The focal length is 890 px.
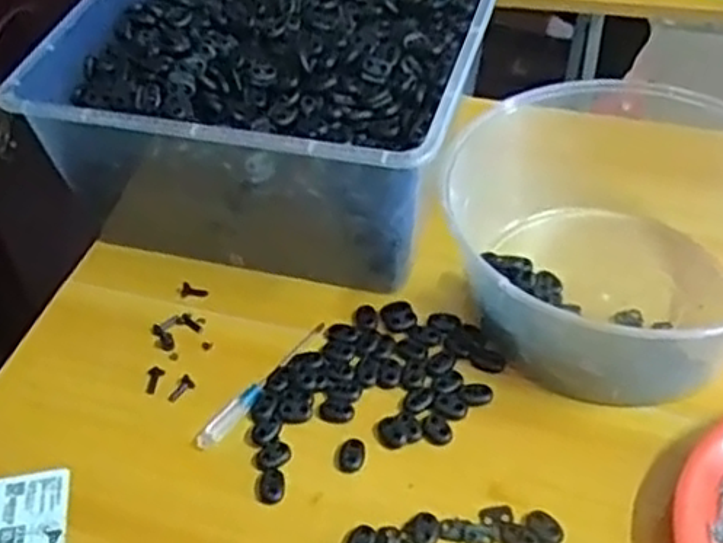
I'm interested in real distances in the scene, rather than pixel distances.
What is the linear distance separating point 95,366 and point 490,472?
0.893 ft

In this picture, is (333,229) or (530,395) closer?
(530,395)

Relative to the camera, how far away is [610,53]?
1.525 meters

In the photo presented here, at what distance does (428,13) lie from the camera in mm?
695

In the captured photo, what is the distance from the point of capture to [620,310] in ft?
2.026

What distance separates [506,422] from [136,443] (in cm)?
23.3

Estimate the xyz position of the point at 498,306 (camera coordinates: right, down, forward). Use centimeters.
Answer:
(8.7, 2.2, 56.9)

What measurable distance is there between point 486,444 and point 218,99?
11.89 inches

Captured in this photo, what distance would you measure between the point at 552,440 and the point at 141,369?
27.2 cm

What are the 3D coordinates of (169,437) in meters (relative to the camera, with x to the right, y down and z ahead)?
(-0.122, 0.105, 0.559)

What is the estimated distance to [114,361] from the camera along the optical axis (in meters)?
0.601

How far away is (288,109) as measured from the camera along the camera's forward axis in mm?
620

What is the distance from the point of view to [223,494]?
52.8 cm

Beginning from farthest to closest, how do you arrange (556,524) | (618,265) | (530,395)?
1. (618,265)
2. (530,395)
3. (556,524)

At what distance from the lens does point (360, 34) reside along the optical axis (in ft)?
2.220

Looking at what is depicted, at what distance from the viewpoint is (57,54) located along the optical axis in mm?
648

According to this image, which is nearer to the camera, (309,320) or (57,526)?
(57,526)

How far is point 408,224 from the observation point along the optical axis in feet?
1.912

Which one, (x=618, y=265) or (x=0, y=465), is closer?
(x=0, y=465)

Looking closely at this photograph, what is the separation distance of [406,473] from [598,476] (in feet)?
0.369

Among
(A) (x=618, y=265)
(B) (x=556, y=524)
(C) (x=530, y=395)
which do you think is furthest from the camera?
(A) (x=618, y=265)

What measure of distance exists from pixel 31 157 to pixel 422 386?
0.401 meters

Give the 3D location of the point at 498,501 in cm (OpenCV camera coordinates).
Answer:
(8.0, 13.4, 52.4)
